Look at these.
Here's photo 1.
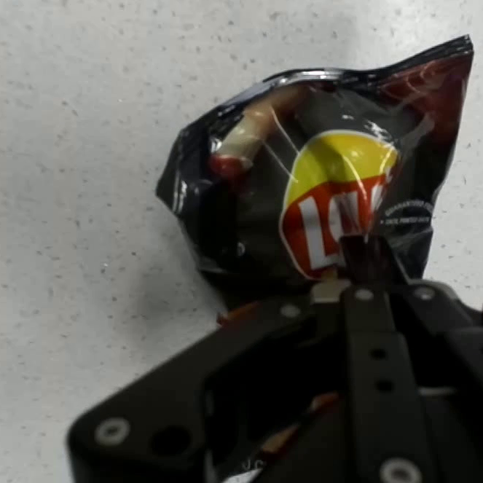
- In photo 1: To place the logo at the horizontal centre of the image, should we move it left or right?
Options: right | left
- left
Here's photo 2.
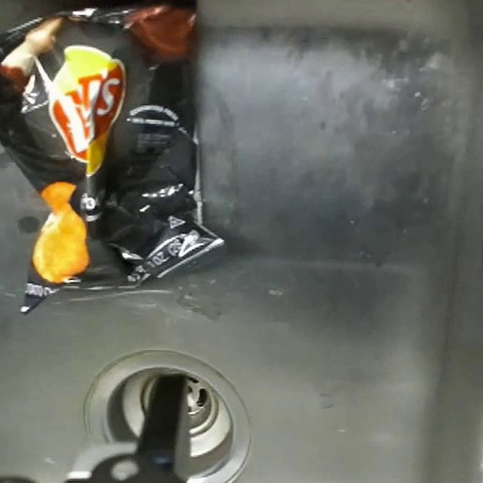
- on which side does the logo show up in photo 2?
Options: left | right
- left
